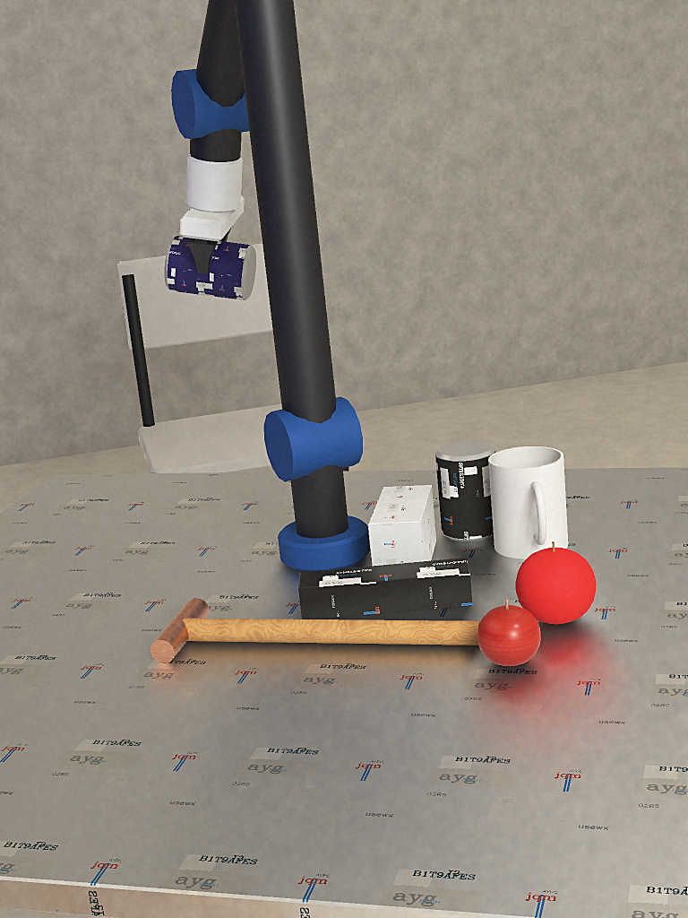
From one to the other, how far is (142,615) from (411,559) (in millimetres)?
313

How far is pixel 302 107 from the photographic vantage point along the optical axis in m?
1.561

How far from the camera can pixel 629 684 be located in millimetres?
1317

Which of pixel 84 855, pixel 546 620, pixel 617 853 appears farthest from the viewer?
pixel 546 620

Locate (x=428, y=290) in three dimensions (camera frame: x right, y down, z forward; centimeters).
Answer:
(30.2, -59.8, 498.9)

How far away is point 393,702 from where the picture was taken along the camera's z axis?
4.359 feet

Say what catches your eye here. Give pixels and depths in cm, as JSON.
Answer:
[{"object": "hammer", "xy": [305, 631], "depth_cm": 146.3}]

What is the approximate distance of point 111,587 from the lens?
1689 millimetres

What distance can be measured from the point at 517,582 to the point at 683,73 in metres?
3.972

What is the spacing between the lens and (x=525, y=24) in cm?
481.6

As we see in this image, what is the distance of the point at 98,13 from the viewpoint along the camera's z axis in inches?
177.24

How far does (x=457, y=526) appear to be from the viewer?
67.55 inches

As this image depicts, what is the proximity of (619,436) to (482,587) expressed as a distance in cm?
296.8

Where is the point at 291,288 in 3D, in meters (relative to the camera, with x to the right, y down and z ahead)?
(-0.060, -0.195, 1.596)

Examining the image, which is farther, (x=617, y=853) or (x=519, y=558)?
(x=519, y=558)

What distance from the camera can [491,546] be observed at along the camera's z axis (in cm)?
169.8

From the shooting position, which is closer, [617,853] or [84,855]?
[617,853]

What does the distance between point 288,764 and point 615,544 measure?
592mm
